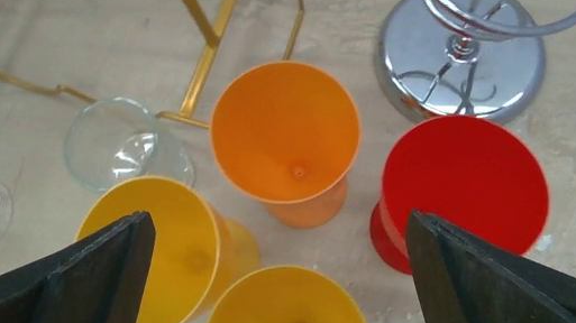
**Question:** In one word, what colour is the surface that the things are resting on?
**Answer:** Beige

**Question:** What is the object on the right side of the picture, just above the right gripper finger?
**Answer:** It is a red cup.

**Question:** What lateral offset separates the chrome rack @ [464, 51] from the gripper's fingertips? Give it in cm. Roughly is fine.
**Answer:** 16 centimeters right

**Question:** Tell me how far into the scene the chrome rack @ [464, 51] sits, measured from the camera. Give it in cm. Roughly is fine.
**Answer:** 42 centimeters

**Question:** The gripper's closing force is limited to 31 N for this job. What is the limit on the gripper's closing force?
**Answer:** The closing force is limited to 31 N.

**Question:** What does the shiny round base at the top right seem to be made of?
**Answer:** It seems to be made of shiny metal.

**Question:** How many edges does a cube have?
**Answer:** Twelve edges

